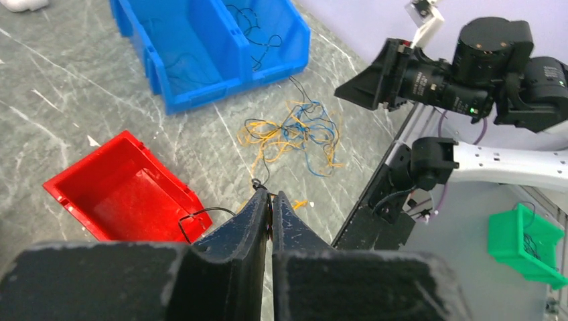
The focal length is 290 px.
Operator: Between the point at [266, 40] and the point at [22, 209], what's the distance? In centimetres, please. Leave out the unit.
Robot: 54.0
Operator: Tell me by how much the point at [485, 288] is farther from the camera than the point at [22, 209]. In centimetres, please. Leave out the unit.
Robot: 22.6
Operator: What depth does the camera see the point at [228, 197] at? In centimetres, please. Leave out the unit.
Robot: 50.0
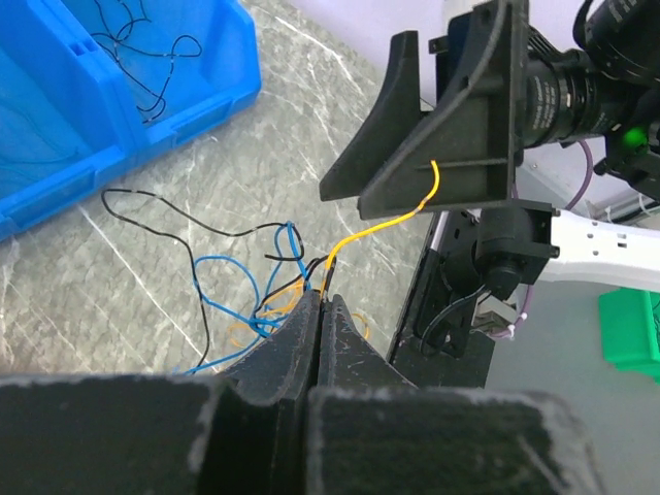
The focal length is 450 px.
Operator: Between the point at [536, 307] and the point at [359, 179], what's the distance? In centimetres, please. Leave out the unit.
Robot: 43.5
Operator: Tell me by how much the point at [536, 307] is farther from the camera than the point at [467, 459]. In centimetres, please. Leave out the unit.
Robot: 57.3
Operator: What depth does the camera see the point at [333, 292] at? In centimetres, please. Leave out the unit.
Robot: 48.8
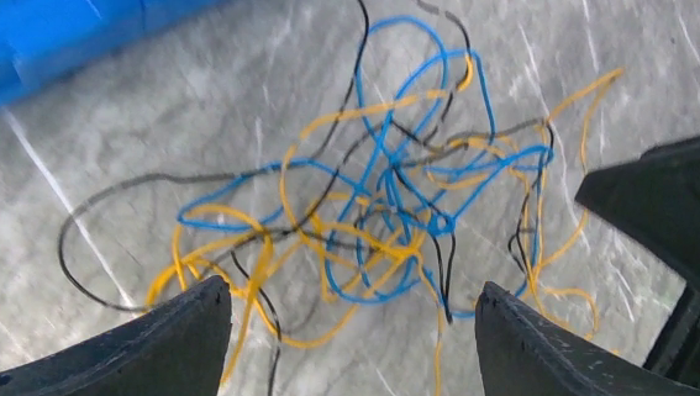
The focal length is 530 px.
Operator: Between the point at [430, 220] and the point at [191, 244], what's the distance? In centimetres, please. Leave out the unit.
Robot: 11.3
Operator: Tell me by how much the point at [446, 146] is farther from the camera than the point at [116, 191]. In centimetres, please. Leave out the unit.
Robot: 5.0
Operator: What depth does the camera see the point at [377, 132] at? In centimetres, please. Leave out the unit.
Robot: 25.8
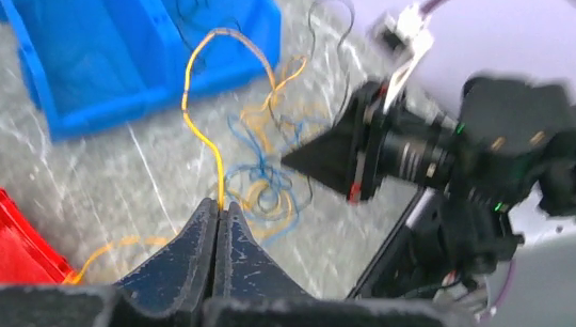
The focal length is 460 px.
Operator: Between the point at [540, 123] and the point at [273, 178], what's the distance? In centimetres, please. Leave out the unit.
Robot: 35.7
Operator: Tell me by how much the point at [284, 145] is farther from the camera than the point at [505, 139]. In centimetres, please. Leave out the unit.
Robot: 33.8
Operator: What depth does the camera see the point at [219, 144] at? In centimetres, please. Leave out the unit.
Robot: 59.6
